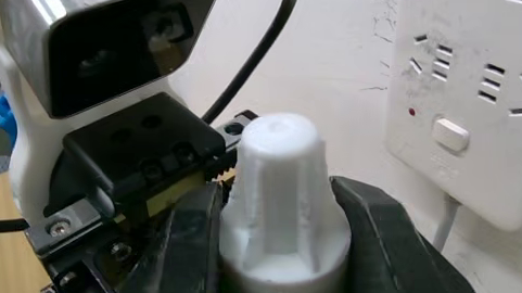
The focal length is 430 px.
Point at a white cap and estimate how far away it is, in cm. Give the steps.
Pixel: (285, 227)
Edges: (220, 229), (348, 229)
Span in pixels = 348 - 220 = 128 px
True span: about 2.4 cm
Depth = focal length * true span / span in pixels = 430 * 2.4 / 128 = 8.1 cm
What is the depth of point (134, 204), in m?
0.12
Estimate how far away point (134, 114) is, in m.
0.13
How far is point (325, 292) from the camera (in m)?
0.08
